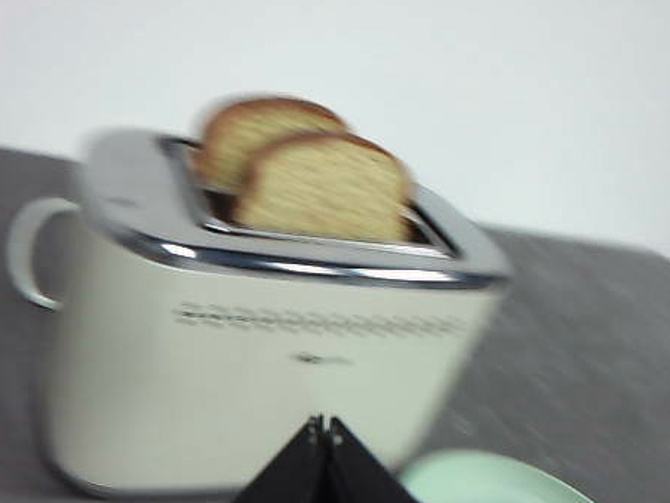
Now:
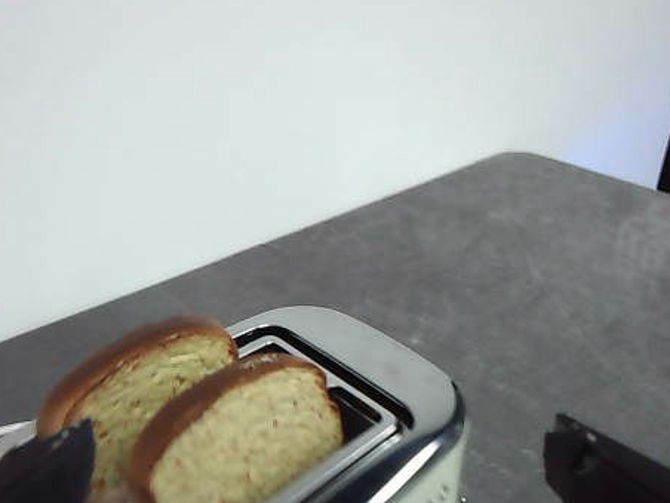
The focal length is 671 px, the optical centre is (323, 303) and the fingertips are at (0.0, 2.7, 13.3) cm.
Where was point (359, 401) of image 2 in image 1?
[423, 232]
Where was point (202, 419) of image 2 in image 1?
[314, 147]
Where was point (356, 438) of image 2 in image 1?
[408, 242]
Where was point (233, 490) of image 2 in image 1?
[307, 222]
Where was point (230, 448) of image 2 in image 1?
[321, 187]
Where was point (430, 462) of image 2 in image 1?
[453, 285]
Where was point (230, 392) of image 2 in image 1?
[340, 142]
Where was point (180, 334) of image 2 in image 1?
[316, 109]
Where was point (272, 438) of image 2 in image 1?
[351, 204]
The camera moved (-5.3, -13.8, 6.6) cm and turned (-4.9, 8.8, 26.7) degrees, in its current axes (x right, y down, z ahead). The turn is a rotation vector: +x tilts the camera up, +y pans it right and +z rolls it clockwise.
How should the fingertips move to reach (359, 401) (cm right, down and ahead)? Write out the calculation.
Match in image 1: (423, 232)
Lens distortion: small
Corrected for the turn = (423, 232) rotated by (4.9, -8.8, -26.7) degrees = (268, 162)
Parallax in y = 162 - 401 = -239 px
Pixels from centre = 162 - 303 = -141 px
Depth = (focal length · move down - pixels from centre · move ahead) / parallax = (671 · (-13.8) - (-141) · 6.6) / (-239) = (-9259.8 - (-930.6)) / (-239) = -8329.2 / (-239) = 34.9 cm
Right of the camera = (x - centre x) · depth / focal length = (359 - 323) · 34.9 / 671 = 1.9 cm
Down from the camera = (y - centre y) · depth / focal length = (401 - 303) · 34.9 / 671 = 5.1 cm
Offset = (right, down, depth) - fingertips = (1.9, 5.1, 34.9) - (0.0, 2.7, 13.3) = (1.9, 2.4, 21.6) cm
Would the fingertips close on that exact spot? no
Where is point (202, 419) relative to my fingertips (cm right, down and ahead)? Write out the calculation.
Match in image 1: (314, 147)
Lens distortion: small
Corrected for the turn = (314, 147) rotated by (4.9, -8.8, -26.7) degrees = (126, 129)
Parallax in y = 129 - 419 = -290 px
Pixels from centre = 129 - 303 = -174 px
Depth = (focal length · move down - pixels from centre · move ahead) / parallax = (671 · (-13.8) - (-174) · 6.6) / (-290) = (-9259.8 - (-1148.4)) / (-290) = -8111.4 / (-290) = 28.0 cm
Right of the camera = (x - centre x) · depth / focal length = (202 - 323) · 28.0 / 671 = -5.0 cm
Down from the camera = (y - centre y) · depth / focal length = (419 - 303) · 28.0 / 671 = 4.8 cm
Offset = (right, down, depth) - fingertips = (-5.0, 4.8, 28.0) - (0.0, 2.7, 13.3) = (-5.0, 2.1, 14.7) cm
Would the fingertips close on that exact spot? no
